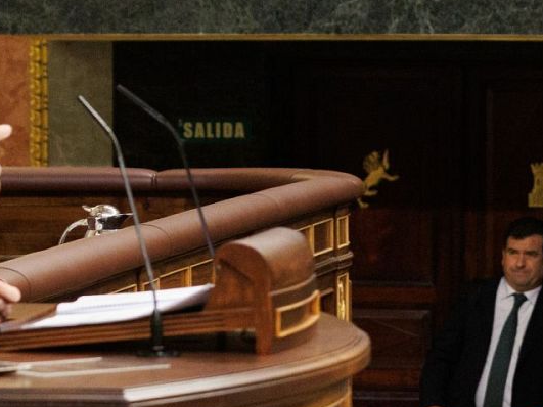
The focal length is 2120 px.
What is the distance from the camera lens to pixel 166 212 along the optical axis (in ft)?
21.5

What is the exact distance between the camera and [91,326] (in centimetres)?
271

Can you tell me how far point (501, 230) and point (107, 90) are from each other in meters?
1.90

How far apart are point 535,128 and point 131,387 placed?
727 cm

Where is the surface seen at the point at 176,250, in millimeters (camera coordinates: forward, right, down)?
(3997, -178, 88)

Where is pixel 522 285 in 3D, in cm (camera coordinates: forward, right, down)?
(842, 100, 33)

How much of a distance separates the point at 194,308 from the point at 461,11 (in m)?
5.54

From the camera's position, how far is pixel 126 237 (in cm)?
363

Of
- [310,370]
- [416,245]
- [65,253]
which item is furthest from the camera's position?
[416,245]

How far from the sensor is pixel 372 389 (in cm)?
948

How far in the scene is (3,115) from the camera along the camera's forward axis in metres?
8.69

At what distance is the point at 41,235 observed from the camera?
19.9 feet

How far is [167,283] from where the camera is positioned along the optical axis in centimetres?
433

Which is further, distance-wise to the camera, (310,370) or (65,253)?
(65,253)

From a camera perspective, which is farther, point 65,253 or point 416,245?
point 416,245

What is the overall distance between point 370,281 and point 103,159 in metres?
1.52

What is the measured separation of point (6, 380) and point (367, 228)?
7177 millimetres

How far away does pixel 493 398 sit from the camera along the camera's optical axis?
331 inches

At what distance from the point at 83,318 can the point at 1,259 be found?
335cm

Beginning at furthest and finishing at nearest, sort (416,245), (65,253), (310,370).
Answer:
(416,245) > (65,253) > (310,370)

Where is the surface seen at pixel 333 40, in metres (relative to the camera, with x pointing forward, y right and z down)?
(8.99, 0.26, -0.69)

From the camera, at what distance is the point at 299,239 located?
2.84 m
